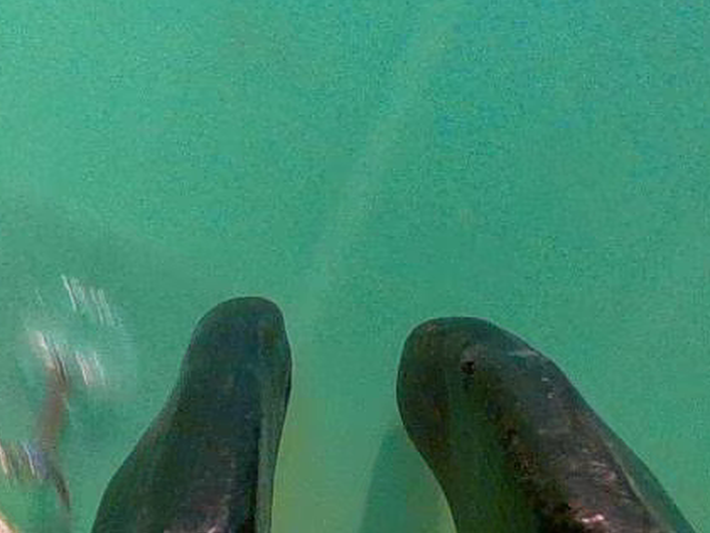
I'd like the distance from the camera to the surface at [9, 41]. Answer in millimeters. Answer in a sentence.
Relative to the camera, the surface at [9, 41] sits at a depth of 128 mm.
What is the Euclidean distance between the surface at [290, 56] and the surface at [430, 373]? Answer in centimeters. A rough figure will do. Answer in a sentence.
A straight line from the surface at [290, 56] to the surface at [430, 373] would be 6 cm long.
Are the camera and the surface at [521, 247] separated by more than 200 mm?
no
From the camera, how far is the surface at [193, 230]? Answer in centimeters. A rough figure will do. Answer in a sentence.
Along the camera's viewing axis, the surface at [193, 230] is 13 cm out.
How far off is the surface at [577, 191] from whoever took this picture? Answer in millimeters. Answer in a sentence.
The distance between the lens and the surface at [577, 191] is 113 mm.
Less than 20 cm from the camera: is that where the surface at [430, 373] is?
yes
